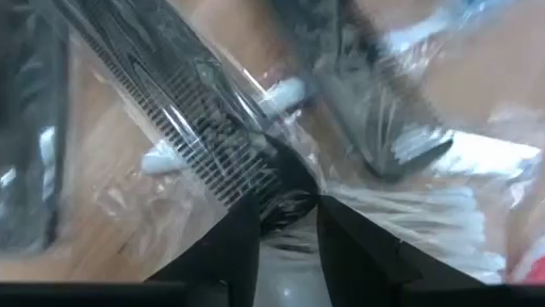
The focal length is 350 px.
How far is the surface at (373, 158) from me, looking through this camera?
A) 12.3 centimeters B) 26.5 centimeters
A)
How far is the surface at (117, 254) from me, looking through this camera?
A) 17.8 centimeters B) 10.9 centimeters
B)
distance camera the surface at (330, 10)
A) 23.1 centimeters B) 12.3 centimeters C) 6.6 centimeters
B)
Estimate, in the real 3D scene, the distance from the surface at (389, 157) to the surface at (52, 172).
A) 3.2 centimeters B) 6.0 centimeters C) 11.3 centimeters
C)
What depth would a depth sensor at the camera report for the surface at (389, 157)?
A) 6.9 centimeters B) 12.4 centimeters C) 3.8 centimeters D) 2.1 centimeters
B)
